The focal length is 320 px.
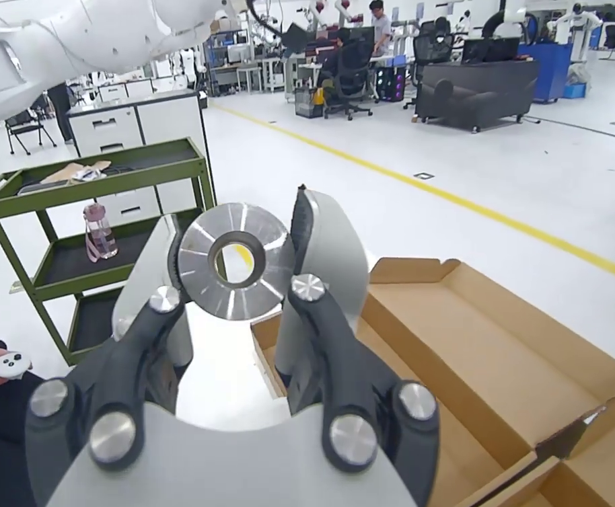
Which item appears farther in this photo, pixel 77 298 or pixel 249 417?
pixel 77 298

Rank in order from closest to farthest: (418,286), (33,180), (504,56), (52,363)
(418,286)
(33,180)
(52,363)
(504,56)

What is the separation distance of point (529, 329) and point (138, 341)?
661mm

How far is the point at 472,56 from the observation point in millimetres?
3209

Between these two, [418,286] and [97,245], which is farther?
[97,245]

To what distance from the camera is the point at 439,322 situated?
566 millimetres

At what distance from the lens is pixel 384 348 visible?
571 mm

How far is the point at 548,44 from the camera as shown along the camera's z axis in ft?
11.643

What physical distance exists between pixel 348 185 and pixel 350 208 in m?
0.371

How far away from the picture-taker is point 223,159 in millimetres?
3241

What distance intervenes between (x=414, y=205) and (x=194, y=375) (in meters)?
1.938

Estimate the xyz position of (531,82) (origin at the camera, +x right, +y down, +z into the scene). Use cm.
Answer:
(216.7, -164.4, 320.7)

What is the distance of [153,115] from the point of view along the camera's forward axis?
158.8 centimetres

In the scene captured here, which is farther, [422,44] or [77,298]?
[422,44]

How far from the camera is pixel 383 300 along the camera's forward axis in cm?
57.5

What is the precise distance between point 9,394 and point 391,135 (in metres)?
3.578

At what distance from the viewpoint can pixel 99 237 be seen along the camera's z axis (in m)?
1.100

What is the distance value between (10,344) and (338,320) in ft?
6.172

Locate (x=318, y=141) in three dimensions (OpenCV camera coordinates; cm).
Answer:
(10.5, -121.9, 347.0)

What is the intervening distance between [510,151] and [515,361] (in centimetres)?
287.6

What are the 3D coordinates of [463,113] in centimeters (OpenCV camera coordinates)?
(153.7, -137.7, 328.8)

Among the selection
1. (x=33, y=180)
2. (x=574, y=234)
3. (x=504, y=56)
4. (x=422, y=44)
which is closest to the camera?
(x=33, y=180)

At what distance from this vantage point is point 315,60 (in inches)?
169.59
